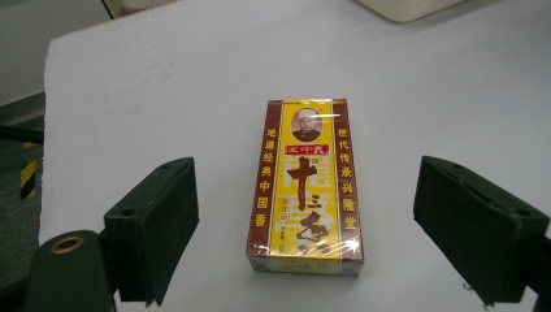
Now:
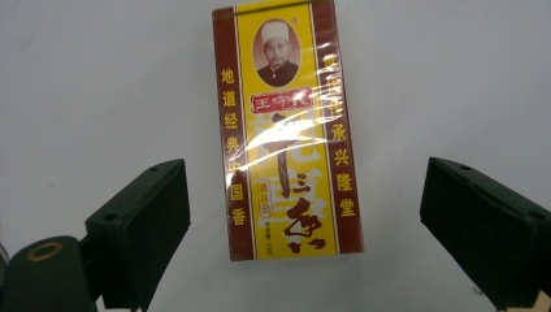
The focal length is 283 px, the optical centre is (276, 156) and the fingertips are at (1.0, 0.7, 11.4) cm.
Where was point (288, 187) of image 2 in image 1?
[304, 203]
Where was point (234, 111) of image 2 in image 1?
[272, 152]
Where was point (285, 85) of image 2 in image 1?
[310, 141]
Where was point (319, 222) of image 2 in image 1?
[326, 231]
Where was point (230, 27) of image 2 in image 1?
[278, 109]
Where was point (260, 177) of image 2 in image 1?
[283, 194]
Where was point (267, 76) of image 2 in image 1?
[298, 135]
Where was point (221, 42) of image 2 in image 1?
[271, 115]
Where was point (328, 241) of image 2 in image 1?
[332, 247]
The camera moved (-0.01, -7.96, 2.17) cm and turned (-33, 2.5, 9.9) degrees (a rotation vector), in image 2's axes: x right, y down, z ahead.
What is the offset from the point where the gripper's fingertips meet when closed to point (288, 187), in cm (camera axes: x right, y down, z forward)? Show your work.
In image 1: (304, 203)
Lens distortion: small
With the camera's turn undone = (304, 203) rotated by (33, -2.5, -9.9) degrees = (286, 28)
Parallax in y = 28 - 187 = -159 px
Pixels from centre = 28 - 156 = -128 px
Depth = (focal length * move down - pixels from centre * move ahead) / parallax = (283 * (-7.96) - (-128) * 2.17) / (-159) = (-2252.68 - (-277.76)) / (-159) = -1974.92 / (-159) = 12.4 cm
Right of the camera = (x - centre x) * depth / focal length = (288 - 276) * 12.4 / 283 = 0.5 cm
Down from the camera = (y - centre y) * depth / focal length = (187 - 156) * 12.4 / 283 = 1.4 cm
From the fingertips = (right, down, depth) - fingertips = (0.5, 1.4, 12.4) - (1.0, 0.7, 11.4) = (-0.5, 0.7, 1.0) cm
Between the fingers? maybe
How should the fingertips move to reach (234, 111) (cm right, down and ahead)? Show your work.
In image 1: (272, 152)
Lens distortion: small
With the camera's turn undone = (272, 152) rotated by (33, -2.5, -9.9) degrees = (240, -30)
Parallax in y = -30 - 111 = -141 px
Pixels from centre = -30 - 156 = -186 px
Depth = (focal length * move down - pixels from centre * move ahead) / parallax = (283 * (-7.96) - (-186) * 2.17) / (-141) = (-2252.68 - (-403.62)) / (-141) = -1849.06 / (-141) = 13.1 cm
Right of the camera = (x - centre x) * depth / focal length = (234 - 276) * 13.1 / 283 = -1.9 cm
Down from the camera = (y - centre y) * depth / focal length = (111 - 156) * 13.1 / 283 = -2.1 cm
From the fingertips = (right, down, depth) - fingertips = (-1.9, -2.1, 13.1) - (1.0, 0.7, 11.4) = (-2.9, -2.8, 1.7) cm
Between the fingers? no
